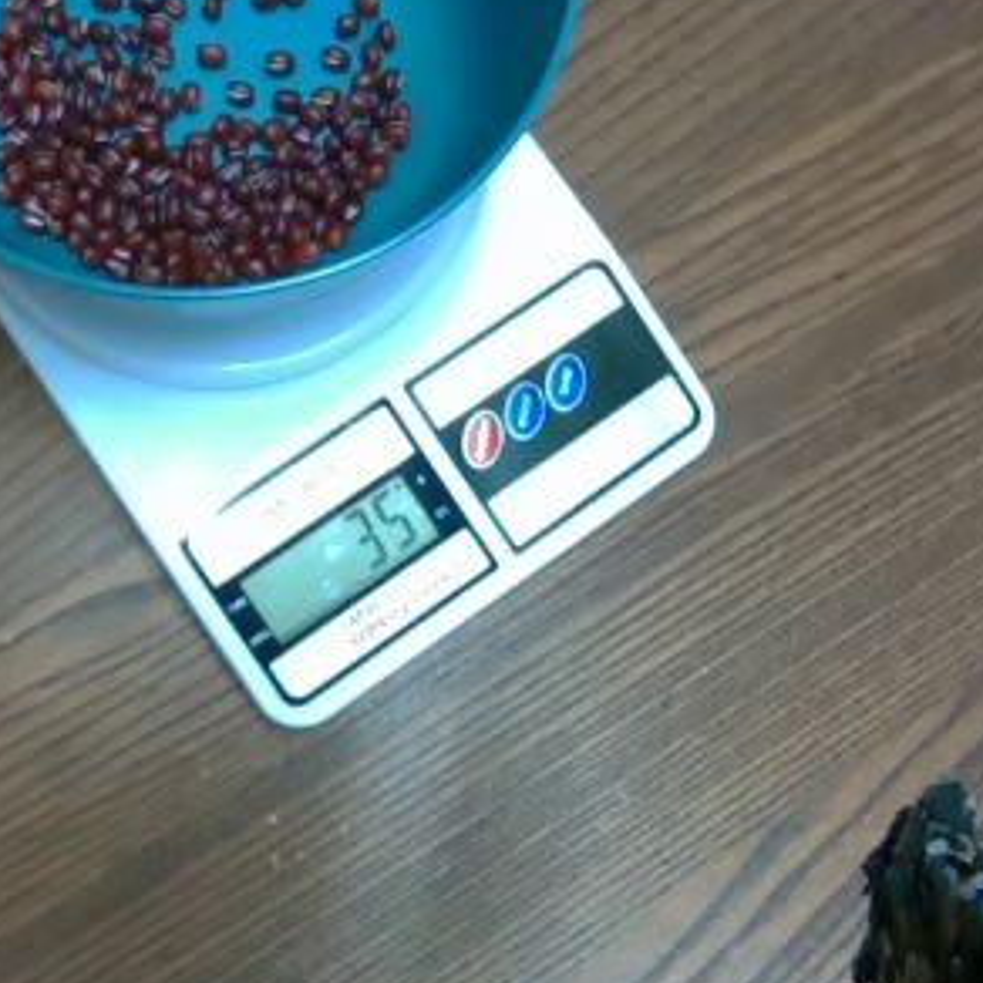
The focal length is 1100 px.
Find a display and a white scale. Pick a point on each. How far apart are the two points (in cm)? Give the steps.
Display: pixel (375, 536), depth ≈ 29.3 cm
White scale: pixel (368, 435), depth ≈ 29.4 cm
Gap in the image plane ≈ 2.7 cm
Depth gap = 29.4 - 29.3 = 0.1 cm
Distance = √(gap in the image plane² + depth gap²) = √(2.7² + 0.1²) = 2.7 cm
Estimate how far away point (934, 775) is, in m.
0.312
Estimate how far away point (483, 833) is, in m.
0.301
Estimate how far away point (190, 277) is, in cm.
27.3
